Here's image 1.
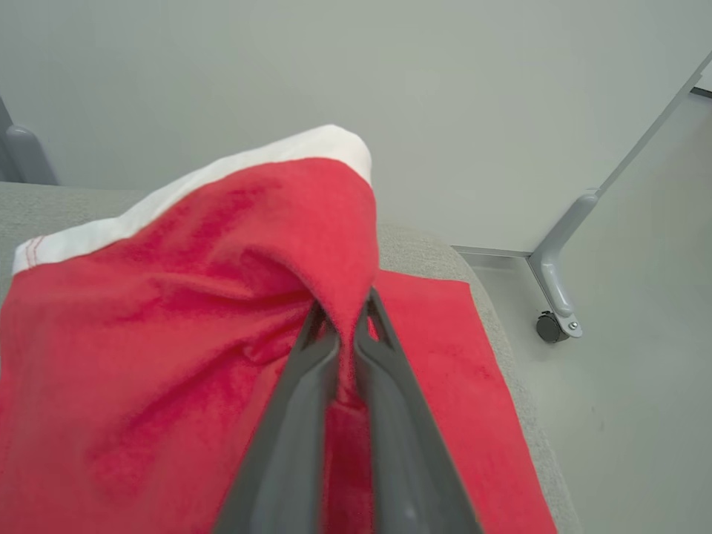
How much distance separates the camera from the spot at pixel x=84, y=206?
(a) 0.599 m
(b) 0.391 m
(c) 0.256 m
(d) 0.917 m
c

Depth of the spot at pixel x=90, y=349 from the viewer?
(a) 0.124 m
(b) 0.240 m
a

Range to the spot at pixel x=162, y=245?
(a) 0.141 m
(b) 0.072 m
a

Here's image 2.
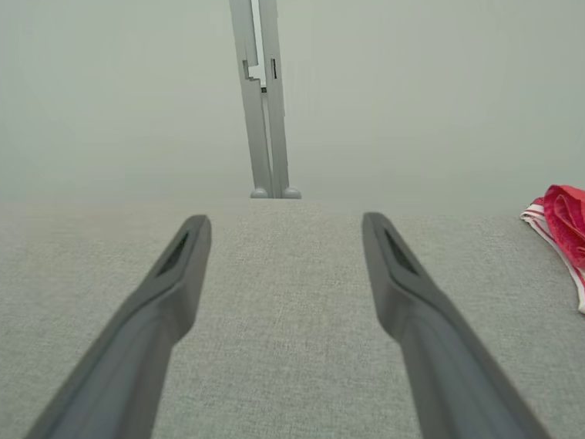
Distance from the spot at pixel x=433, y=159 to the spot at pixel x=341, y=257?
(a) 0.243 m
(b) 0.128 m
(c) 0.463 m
c

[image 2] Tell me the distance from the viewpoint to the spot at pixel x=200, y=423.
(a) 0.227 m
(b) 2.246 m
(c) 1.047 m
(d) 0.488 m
a

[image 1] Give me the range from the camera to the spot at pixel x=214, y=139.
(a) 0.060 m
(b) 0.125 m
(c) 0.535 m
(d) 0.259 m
c

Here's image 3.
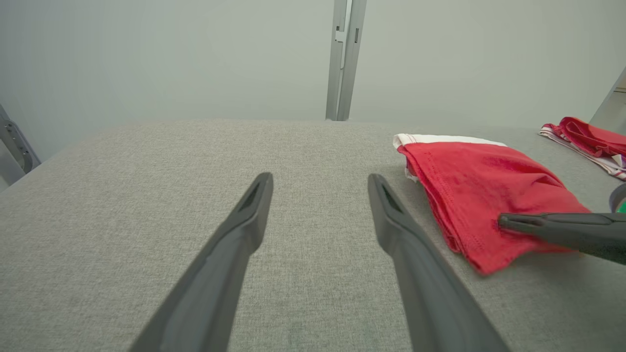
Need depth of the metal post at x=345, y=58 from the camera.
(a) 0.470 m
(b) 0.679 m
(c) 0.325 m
b

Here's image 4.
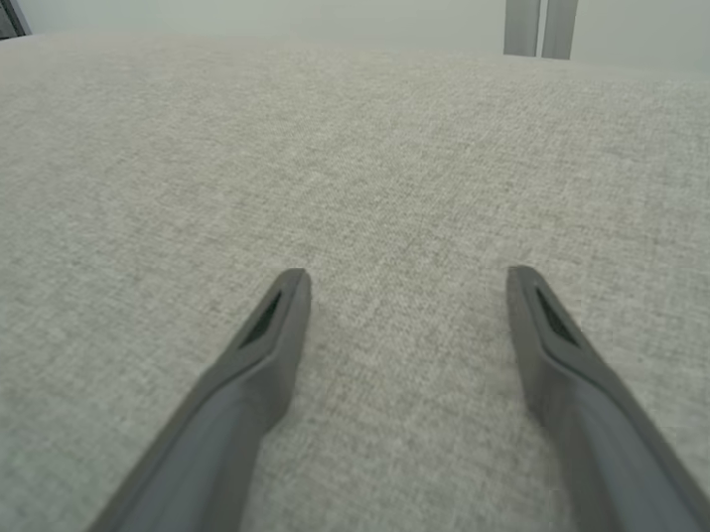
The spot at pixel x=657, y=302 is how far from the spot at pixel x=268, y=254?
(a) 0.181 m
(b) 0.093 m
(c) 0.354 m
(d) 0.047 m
b

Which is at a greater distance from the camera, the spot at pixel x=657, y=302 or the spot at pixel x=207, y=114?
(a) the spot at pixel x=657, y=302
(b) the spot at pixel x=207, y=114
b

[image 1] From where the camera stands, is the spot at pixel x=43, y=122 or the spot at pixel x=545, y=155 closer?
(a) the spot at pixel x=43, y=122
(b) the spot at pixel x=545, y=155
a

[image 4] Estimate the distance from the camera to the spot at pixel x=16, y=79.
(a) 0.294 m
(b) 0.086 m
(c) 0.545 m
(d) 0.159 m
a

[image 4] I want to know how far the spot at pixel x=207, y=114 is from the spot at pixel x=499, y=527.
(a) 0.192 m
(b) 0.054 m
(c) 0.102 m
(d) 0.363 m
a

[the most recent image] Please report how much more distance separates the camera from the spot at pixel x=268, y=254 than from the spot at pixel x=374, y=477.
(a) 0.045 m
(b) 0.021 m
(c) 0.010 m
a

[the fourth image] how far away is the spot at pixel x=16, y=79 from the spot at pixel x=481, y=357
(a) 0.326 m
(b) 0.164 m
a

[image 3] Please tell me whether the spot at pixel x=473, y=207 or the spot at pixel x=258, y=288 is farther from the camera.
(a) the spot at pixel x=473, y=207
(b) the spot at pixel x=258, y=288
a

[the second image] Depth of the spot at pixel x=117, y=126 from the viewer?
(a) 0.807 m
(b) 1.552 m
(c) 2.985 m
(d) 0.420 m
a

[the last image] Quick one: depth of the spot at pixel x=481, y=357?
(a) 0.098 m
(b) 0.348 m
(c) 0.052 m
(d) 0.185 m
a

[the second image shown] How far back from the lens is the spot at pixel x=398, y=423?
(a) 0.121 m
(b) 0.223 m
b

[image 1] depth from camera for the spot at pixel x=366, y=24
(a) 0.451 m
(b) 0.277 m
a

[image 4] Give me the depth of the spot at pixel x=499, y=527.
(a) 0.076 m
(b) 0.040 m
a

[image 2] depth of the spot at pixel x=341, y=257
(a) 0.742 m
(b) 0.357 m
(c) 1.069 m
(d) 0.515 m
b

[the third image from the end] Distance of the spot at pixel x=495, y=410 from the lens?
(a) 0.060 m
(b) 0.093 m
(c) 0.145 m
a

